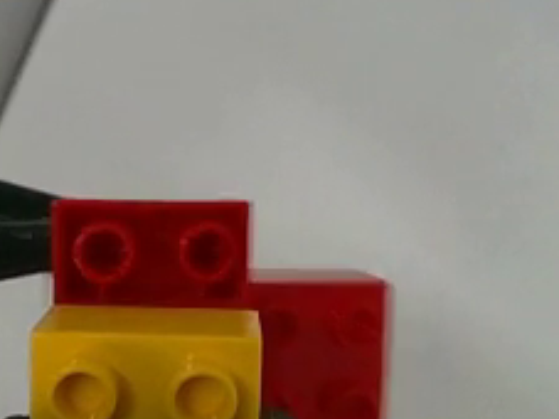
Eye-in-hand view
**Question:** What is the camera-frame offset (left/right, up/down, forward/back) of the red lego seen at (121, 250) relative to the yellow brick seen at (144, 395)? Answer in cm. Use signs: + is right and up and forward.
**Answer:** (-0.4, 2.0, 1.5)

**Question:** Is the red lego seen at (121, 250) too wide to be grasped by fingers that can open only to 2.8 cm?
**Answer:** no

